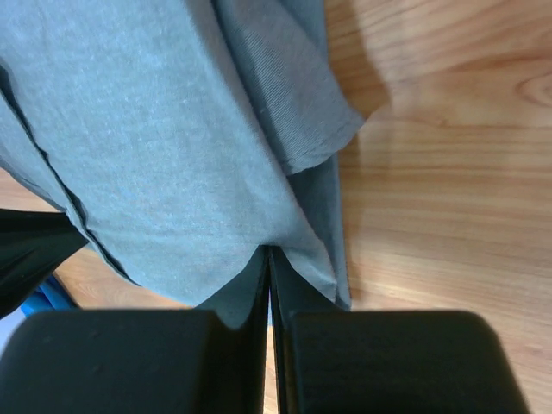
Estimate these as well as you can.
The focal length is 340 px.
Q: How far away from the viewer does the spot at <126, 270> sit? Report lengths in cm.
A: The camera is 19.4 centimetres from the spot at <126, 270>.
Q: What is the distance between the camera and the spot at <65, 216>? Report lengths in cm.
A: 24.1 centimetres.
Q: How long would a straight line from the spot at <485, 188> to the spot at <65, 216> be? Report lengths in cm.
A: I get 25.8 centimetres.
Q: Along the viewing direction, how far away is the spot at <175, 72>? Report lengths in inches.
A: It's 4.2 inches away.
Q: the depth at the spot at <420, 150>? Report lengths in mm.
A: It's 108 millimetres away.
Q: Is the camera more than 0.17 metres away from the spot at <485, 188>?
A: nope
